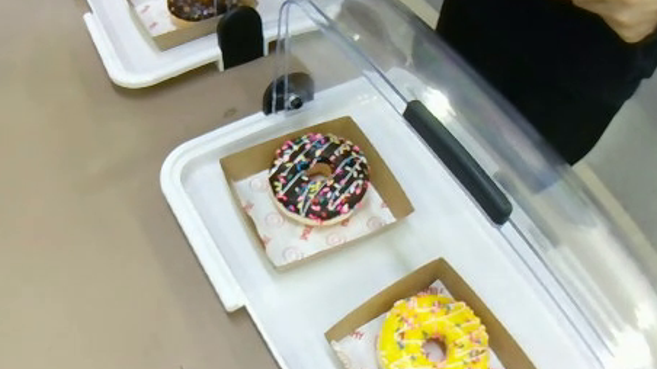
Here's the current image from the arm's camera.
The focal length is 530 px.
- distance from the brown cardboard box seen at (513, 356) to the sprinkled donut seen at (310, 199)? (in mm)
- 224mm
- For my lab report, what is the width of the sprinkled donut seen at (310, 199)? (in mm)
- 90mm
